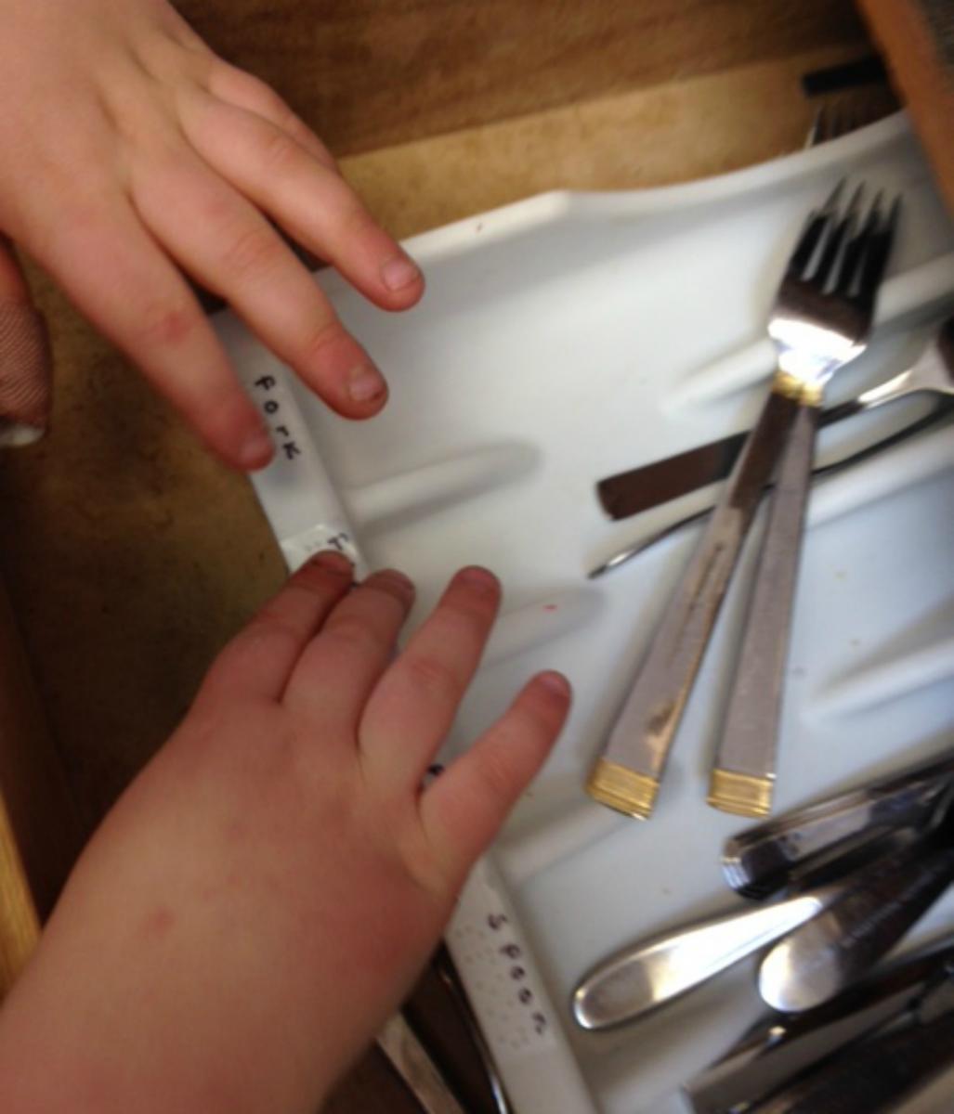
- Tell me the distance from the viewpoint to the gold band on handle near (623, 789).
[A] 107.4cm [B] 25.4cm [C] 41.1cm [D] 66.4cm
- C
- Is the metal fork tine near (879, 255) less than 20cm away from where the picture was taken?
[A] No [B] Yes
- A
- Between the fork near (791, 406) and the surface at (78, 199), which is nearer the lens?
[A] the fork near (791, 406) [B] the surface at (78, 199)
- B
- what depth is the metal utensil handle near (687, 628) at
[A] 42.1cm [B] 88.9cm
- A
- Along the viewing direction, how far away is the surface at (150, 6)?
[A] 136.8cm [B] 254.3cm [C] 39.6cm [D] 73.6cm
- C
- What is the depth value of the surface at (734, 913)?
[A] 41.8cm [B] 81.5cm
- A
